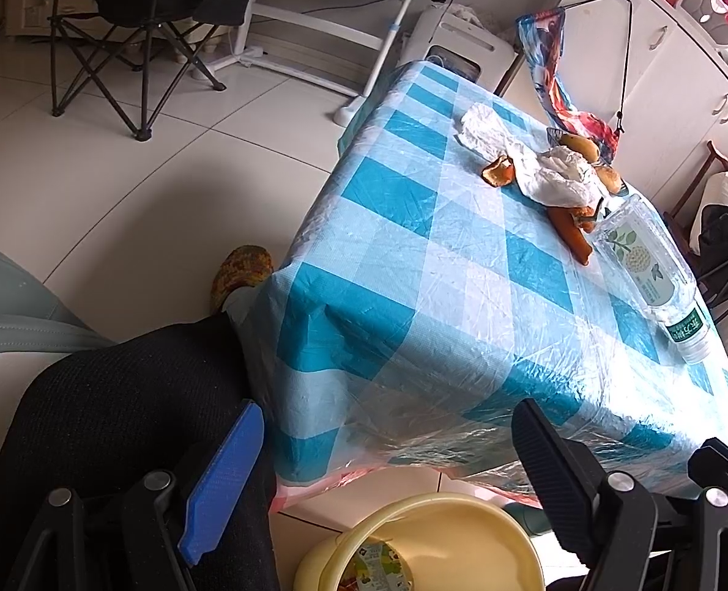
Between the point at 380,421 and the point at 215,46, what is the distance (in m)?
1.677

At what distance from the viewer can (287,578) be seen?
1.290ft

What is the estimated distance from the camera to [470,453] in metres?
0.239

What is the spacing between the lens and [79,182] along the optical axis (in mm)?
675

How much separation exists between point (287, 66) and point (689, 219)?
1821 mm

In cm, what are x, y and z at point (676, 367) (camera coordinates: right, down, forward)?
(27.0, 6.1, 23.9)

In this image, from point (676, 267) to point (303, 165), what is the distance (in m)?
0.901

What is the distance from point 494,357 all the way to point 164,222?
73.1 cm

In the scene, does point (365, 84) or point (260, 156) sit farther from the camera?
point (365, 84)

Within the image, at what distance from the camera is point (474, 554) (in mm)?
333

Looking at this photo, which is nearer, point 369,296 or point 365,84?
point 369,296

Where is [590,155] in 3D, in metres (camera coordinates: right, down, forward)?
(0.327, -0.208, 0.452)

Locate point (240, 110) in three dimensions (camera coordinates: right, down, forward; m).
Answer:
(-0.397, -0.587, 1.050)

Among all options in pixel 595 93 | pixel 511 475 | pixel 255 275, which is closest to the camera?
pixel 511 475

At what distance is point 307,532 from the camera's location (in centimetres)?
44.6

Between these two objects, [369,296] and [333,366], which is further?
[333,366]

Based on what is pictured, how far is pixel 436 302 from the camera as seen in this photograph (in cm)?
18.0

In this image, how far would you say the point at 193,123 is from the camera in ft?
3.062

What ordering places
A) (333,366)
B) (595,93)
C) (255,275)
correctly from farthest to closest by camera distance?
(595,93)
(255,275)
(333,366)

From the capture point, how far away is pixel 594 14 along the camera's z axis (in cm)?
81.9

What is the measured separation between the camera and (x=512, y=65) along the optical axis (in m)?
1.096

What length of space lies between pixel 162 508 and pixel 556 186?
34.8 cm

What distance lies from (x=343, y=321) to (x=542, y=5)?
1.551m
